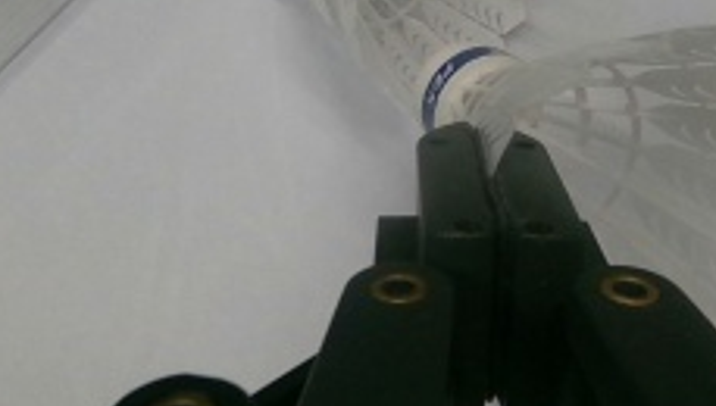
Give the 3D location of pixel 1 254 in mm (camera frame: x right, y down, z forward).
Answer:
(-116, 16, 235)

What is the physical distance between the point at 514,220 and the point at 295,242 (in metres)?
0.126

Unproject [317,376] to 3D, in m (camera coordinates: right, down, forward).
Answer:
(-0.003, 0.015, 0.062)

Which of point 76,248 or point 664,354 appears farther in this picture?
point 76,248

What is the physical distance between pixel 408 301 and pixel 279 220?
13.7cm

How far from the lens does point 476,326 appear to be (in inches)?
3.25

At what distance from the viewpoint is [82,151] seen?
241mm

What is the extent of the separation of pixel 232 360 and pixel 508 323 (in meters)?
0.127

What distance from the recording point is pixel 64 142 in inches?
9.66

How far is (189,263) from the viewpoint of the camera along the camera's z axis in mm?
210

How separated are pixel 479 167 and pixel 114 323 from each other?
14.7 centimetres

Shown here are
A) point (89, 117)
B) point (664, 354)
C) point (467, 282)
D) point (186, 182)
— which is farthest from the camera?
point (89, 117)

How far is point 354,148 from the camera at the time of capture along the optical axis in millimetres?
207

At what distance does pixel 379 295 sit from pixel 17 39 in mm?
252

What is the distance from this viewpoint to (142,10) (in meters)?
0.260

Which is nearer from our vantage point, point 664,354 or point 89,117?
point 664,354

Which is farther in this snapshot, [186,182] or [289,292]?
[186,182]

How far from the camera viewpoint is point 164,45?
0.249 metres

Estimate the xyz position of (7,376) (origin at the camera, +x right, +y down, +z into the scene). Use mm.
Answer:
(-103, 51, 215)

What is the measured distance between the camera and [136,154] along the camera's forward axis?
0.765 feet

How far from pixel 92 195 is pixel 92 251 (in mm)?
20

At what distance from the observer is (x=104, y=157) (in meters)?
0.237

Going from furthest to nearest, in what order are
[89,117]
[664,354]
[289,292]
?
[89,117] > [289,292] > [664,354]
